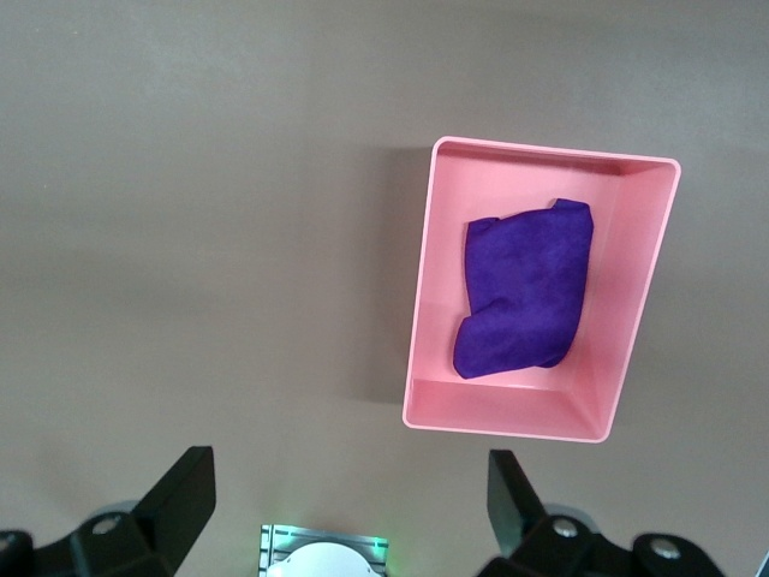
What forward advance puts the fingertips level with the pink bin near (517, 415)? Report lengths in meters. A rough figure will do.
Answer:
Something like 0.39 meters.
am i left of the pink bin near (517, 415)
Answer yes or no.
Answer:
yes
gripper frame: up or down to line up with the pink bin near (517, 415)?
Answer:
It's down in the gripper's frame.
